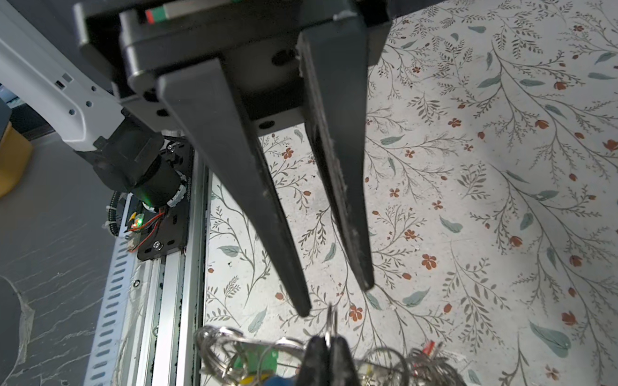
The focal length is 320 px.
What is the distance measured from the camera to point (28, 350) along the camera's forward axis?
444mm

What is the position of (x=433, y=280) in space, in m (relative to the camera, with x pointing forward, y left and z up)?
(0.335, -0.134, -0.087)

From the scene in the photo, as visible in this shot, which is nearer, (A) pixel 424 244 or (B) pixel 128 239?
(A) pixel 424 244

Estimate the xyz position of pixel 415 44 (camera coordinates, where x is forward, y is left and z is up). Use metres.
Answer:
(0.541, -0.193, 0.250)

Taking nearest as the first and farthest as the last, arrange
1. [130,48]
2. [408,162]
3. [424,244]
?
[130,48] → [424,244] → [408,162]

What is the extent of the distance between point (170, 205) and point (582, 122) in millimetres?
575

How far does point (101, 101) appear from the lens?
0.38 meters

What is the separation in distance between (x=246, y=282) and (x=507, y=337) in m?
0.29

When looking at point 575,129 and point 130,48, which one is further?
point 575,129

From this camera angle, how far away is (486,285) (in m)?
0.32

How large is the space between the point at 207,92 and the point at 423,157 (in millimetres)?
375

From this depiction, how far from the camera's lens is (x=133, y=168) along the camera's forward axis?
0.41 meters

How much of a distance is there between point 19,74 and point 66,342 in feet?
1.01

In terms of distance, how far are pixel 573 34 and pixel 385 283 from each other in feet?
1.53

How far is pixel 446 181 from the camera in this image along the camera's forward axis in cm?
39.0

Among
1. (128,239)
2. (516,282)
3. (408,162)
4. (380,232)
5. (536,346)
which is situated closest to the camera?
(536,346)

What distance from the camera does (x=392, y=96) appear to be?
0.49 metres

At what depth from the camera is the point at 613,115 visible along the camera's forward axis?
36.5 cm

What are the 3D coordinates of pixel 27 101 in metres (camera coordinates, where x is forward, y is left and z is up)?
(0.352, 0.298, 0.093)

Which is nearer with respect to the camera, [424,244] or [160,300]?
[424,244]

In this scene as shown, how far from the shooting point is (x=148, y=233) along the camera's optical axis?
0.48 meters

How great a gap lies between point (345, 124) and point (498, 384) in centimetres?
29.6

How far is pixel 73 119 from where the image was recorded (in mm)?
367
